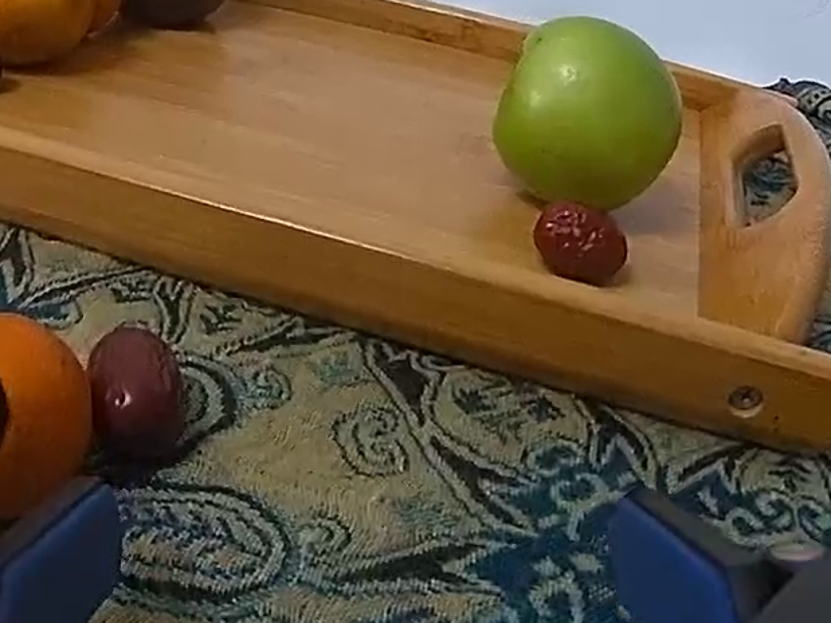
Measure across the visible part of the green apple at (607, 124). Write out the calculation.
True span ≈ 5.3 cm
Opposite edges: (508, 81), (673, 153)
Span in the image = √((673 − 508)² + (153 − 81)²) = 180 px
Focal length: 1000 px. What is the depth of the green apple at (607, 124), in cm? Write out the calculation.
Distance = focal length × true span / span in the image = 1000 × 5.3 / 180 = 29.4 cm
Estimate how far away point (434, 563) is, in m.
0.18
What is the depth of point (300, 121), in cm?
34.6
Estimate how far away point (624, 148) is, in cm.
28.1
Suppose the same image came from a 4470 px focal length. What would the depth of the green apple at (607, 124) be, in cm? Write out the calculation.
Distance = focal length × true span / span in the image = 4470 × 5.3 / 180 = 131.6 cm
